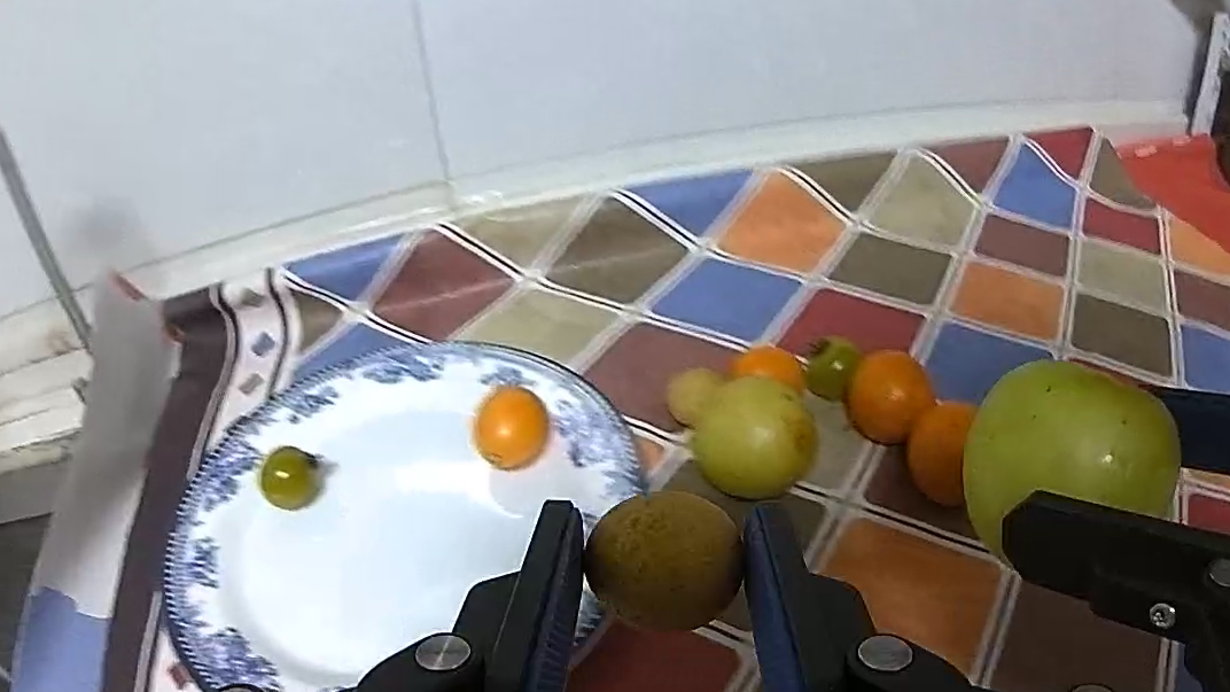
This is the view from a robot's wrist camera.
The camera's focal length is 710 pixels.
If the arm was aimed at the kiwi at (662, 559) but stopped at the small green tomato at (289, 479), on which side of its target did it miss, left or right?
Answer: left
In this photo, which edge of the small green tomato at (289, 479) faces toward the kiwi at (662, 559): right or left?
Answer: right
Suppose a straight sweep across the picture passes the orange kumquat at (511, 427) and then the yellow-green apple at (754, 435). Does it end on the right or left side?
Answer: right
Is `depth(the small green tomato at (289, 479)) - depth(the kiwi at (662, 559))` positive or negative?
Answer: positive
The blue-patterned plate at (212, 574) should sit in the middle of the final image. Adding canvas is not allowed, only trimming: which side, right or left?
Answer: right
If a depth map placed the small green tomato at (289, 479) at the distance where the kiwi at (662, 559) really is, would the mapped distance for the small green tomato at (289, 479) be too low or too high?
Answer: too low
